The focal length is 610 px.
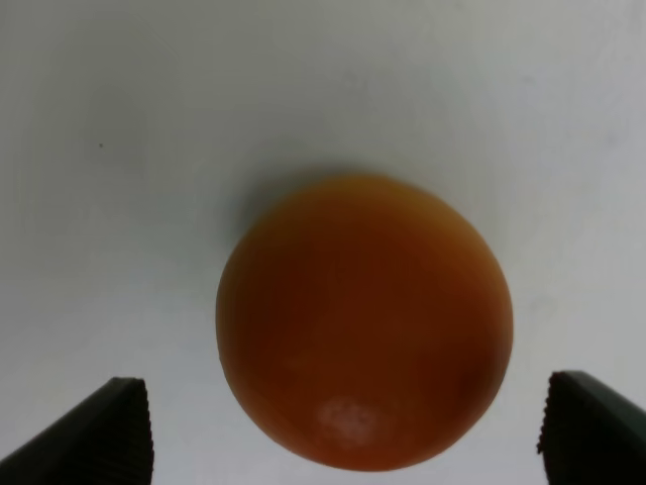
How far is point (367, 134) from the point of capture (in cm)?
14.5

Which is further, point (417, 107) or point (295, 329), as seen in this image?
point (417, 107)

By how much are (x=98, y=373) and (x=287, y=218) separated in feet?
0.269

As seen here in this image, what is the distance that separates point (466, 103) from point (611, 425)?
0.258ft

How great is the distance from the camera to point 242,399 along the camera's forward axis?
0.131m

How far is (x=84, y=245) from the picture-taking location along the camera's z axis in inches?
6.19

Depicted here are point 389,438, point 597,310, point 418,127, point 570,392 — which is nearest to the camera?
point 570,392

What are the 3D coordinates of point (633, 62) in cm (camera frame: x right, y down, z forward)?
(7.0, -4.0, 13.8)

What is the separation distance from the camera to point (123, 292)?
0.163 metres

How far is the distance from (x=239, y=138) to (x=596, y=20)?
0.273ft

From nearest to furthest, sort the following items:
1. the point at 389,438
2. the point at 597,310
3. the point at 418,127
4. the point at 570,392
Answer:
the point at 570,392
the point at 389,438
the point at 418,127
the point at 597,310

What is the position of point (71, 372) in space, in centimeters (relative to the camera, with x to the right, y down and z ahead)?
(-7.0, 3.7, 17.3)

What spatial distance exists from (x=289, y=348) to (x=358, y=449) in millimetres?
26

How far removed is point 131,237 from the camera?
156 millimetres

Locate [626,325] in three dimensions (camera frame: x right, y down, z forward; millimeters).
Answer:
(82, 23, 167)

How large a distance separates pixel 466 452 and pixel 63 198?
133 millimetres

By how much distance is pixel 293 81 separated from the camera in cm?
14.0

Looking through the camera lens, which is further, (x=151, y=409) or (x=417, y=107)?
(x=151, y=409)

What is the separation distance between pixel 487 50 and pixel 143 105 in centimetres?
7.9

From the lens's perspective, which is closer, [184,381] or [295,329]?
[295,329]

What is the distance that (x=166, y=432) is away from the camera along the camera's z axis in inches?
7.15

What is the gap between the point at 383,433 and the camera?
123 millimetres

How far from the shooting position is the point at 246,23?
0.135 meters
